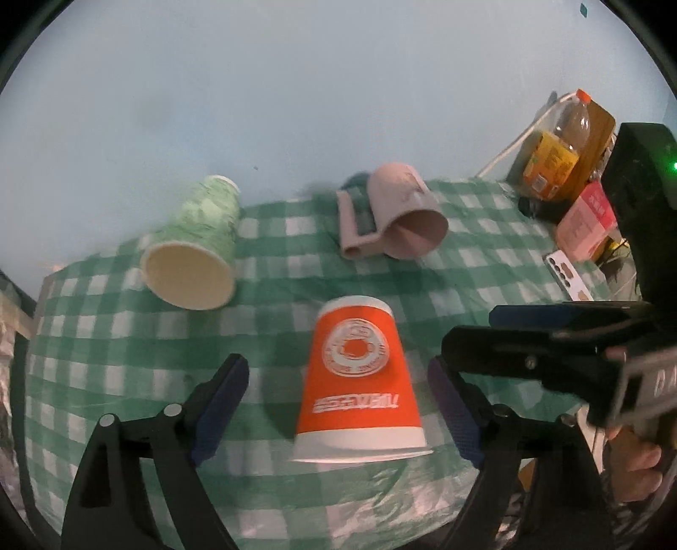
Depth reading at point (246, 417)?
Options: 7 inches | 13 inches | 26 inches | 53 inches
7 inches
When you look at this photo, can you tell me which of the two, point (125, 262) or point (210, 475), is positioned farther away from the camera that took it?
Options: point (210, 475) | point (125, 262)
point (125, 262)
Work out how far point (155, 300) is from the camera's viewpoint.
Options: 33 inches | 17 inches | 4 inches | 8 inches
8 inches
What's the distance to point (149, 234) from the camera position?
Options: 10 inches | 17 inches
10 inches
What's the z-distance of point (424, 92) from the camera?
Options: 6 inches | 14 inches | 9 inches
9 inches
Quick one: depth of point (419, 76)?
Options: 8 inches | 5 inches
8 inches
